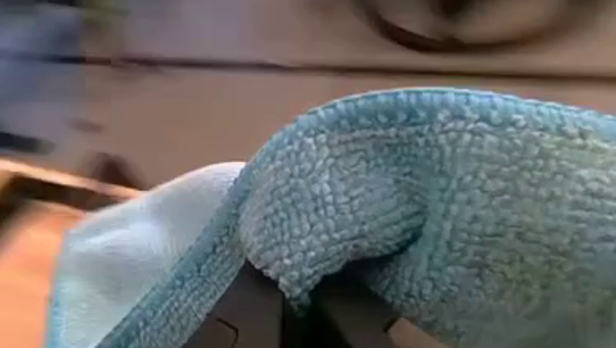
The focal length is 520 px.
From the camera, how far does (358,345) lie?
0.219 ft

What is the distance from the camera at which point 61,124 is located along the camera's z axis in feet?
7.911

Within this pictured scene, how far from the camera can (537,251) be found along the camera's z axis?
94 mm

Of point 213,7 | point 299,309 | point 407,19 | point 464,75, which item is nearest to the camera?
point 299,309

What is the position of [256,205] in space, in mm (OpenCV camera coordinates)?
(-10, 6, 94)

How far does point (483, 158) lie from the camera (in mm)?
94

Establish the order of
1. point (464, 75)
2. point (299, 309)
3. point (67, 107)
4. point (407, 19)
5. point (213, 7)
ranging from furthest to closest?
point (213, 7), point (67, 107), point (407, 19), point (464, 75), point (299, 309)

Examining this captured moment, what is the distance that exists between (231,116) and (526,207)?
2057 mm

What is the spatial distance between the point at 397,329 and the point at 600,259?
0.046 metres

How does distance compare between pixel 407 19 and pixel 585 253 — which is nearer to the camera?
pixel 585 253

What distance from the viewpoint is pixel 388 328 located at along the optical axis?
7.2 centimetres

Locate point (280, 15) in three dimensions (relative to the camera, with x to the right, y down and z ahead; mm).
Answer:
(-145, -781, 2554)

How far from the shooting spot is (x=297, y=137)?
96 millimetres

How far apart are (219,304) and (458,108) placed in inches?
2.13

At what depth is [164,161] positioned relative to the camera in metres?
2.011

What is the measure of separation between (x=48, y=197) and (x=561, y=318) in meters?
0.646

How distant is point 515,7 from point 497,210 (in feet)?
7.306

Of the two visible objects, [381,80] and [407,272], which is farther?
[381,80]

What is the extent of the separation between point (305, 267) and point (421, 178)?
26mm

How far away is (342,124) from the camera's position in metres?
0.097

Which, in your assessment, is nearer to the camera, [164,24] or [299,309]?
[299,309]

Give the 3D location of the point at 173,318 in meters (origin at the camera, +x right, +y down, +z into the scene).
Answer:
(-0.025, 0.027, 0.093)

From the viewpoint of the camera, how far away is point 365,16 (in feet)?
7.613
